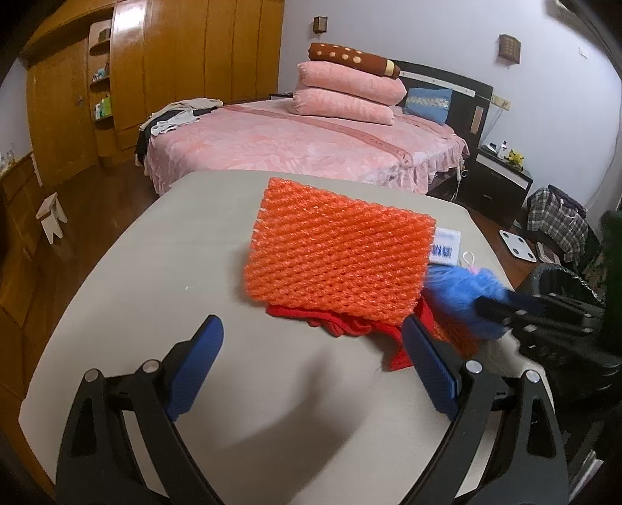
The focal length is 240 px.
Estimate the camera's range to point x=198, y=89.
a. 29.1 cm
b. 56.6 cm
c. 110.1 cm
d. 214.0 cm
d
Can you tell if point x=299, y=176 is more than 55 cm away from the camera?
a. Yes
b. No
b
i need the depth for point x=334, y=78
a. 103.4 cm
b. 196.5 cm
a
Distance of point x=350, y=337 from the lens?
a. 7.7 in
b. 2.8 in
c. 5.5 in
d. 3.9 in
a
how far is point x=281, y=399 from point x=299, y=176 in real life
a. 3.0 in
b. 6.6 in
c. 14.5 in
c
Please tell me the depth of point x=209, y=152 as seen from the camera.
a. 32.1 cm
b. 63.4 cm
b
